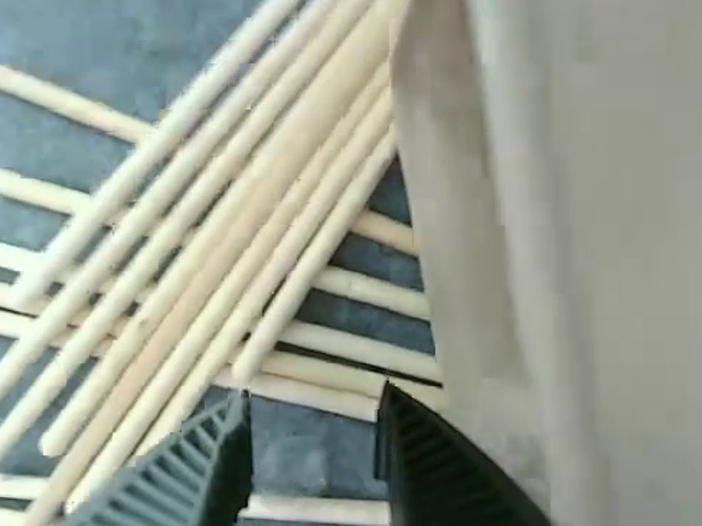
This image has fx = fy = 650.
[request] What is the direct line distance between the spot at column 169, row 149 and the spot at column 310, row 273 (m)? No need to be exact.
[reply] approx. 0.04 m
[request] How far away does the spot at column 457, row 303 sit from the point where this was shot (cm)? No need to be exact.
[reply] approx. 15 cm
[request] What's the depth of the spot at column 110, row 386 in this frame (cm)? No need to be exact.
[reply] approx. 15 cm
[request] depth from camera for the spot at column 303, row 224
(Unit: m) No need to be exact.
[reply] approx. 0.15 m
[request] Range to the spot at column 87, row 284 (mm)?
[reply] approx. 151 mm
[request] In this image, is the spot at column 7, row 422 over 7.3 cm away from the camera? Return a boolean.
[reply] true
